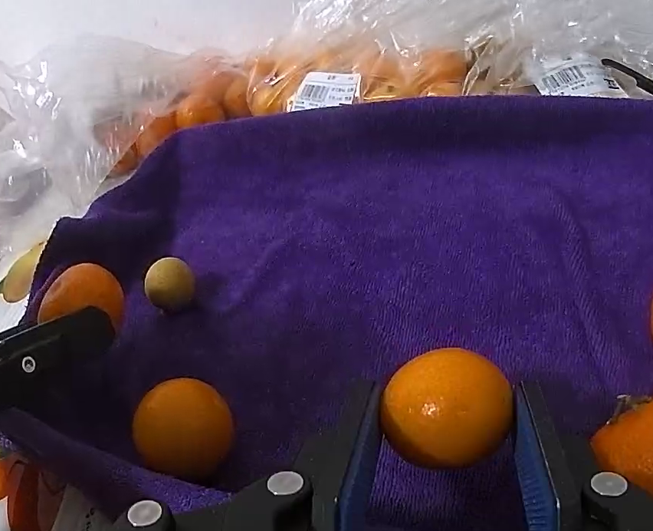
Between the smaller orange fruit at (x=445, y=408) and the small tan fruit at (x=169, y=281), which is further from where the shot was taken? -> the small tan fruit
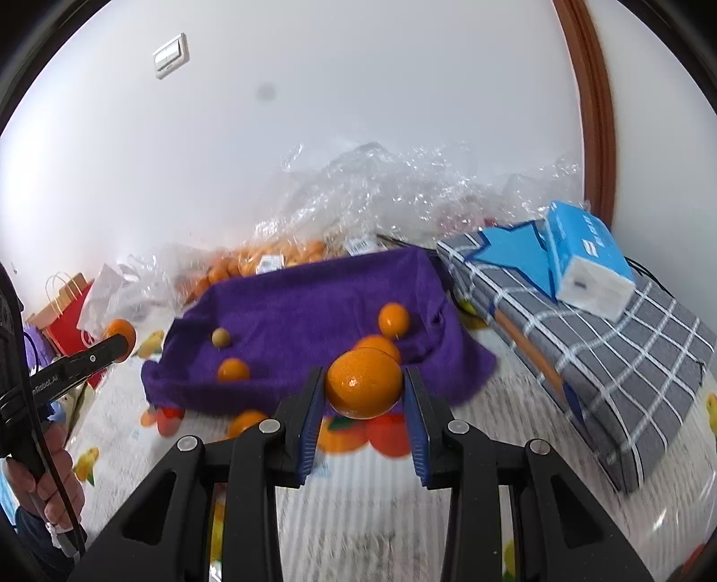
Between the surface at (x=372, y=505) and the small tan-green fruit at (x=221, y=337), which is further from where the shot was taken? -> the small tan-green fruit at (x=221, y=337)
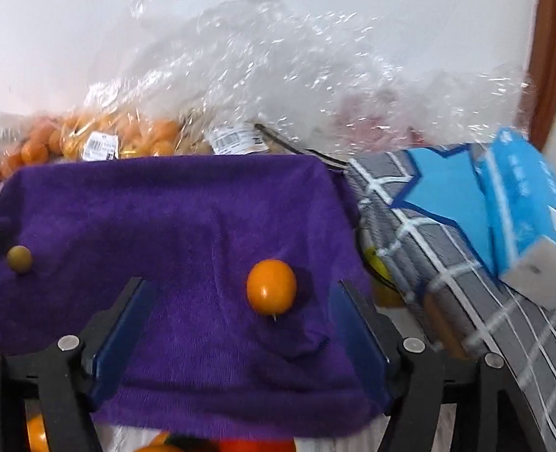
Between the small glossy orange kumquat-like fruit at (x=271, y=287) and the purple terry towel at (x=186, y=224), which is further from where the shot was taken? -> the purple terry towel
